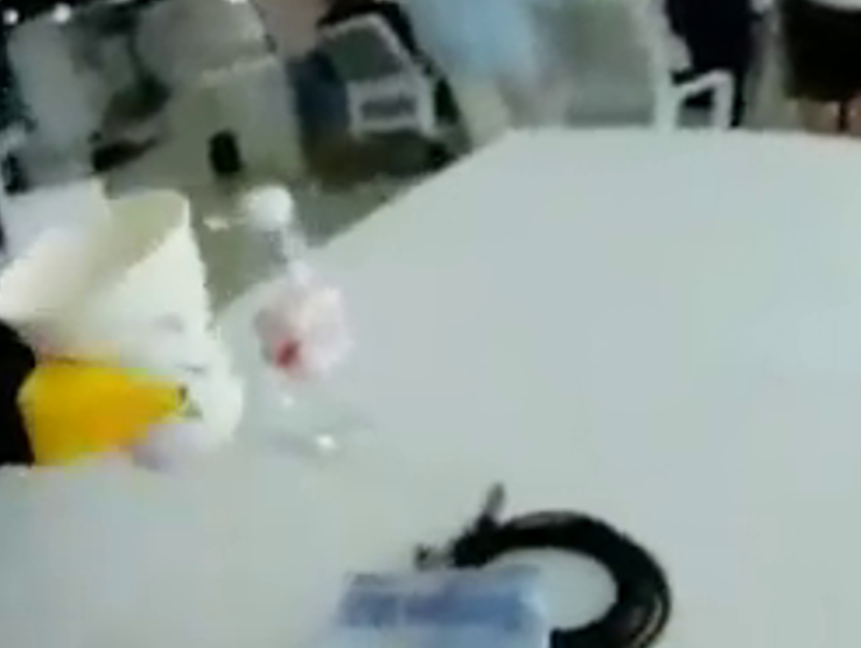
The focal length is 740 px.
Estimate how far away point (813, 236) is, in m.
0.563
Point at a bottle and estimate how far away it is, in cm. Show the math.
Position in the image: (302, 331)
Edge pixels: (254, 325), (344, 315)
Apparent size = sqrt((344 - 254)^2 + (325 - 315)^2) = 91 px
Physical size: about 5.7 cm
Depth = focal length * physical size / apparent size = 740 * 5.7 / 91 = 46.4 cm
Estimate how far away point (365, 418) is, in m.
0.523
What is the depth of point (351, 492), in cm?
45.6
